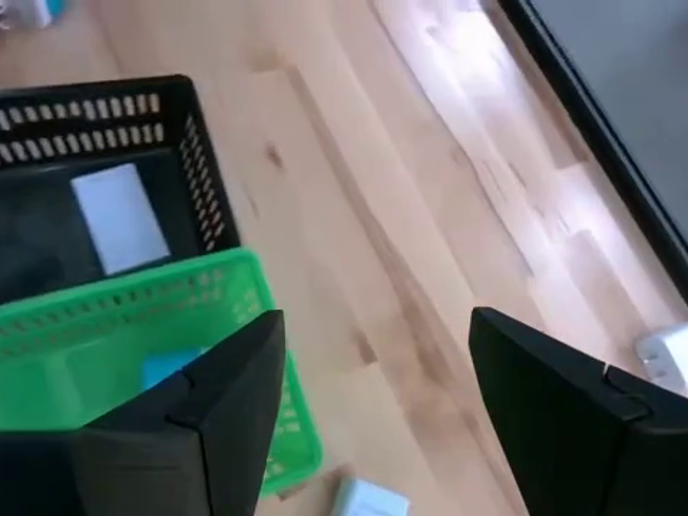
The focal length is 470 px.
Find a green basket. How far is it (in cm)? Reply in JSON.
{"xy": [29, 364], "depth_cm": 24.1}
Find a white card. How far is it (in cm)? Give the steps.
Location: (128, 238)
Opposite edges: (89, 229), (151, 206)
Size in the image = √((151 - 89)² + (229 - 206)²) = 66 px
Physical size ≈ 3.5 cm
Distance from the camera = focal length · physical size / size in the image = 470 · 3.5 / 66 = 24.9 cm
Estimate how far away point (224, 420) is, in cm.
6.5
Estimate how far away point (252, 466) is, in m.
0.080
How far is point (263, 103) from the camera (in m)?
0.336
